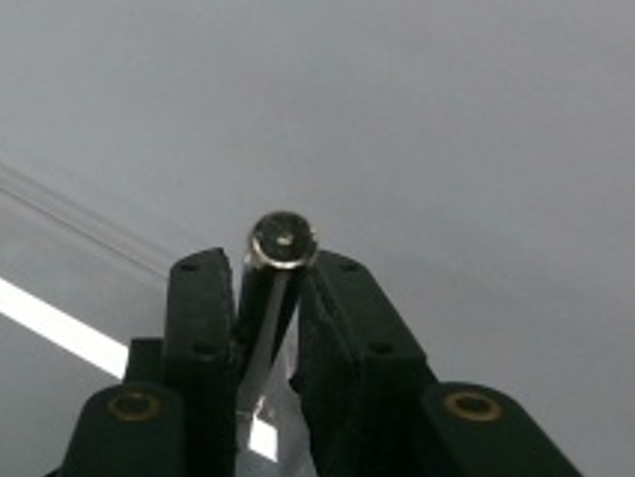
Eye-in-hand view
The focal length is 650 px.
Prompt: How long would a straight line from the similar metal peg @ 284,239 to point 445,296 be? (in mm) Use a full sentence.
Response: The segment joining the similar metal peg @ 284,239 and point 445,296 has a length of 57 mm.

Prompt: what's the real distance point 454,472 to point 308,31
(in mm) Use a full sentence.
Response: Point 454,472 and point 308,31 are 118 mm apart.

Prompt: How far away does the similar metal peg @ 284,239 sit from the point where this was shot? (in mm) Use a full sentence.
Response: The similar metal peg @ 284,239 has a depth from the camera of 82 mm.

